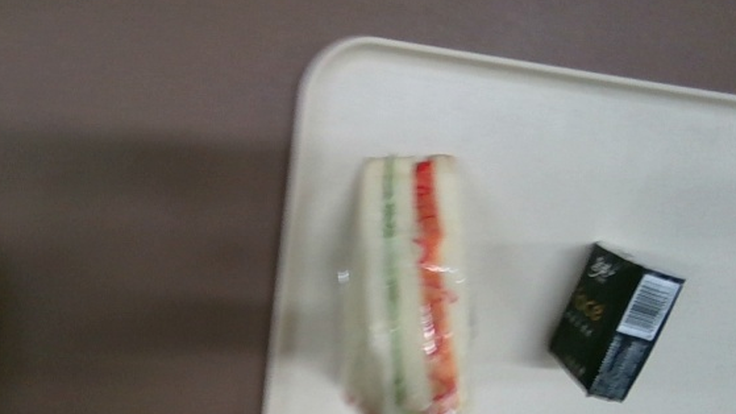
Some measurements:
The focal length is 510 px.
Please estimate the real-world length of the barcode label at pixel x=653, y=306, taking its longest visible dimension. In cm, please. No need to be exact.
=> 3 centimeters
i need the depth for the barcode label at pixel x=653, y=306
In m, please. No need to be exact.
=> 0.26 meters
